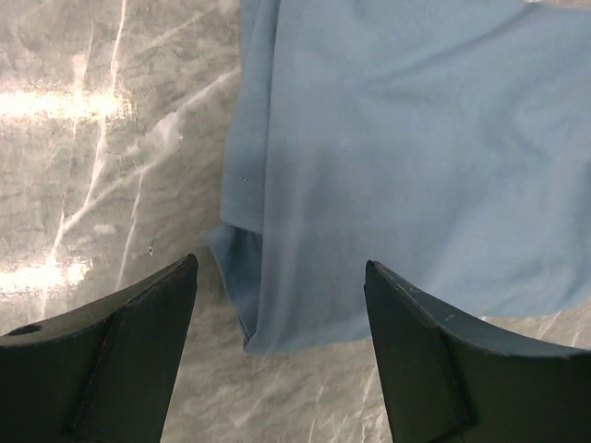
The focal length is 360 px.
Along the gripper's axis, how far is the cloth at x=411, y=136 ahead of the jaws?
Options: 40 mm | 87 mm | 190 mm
87 mm
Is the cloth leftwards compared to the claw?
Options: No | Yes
No
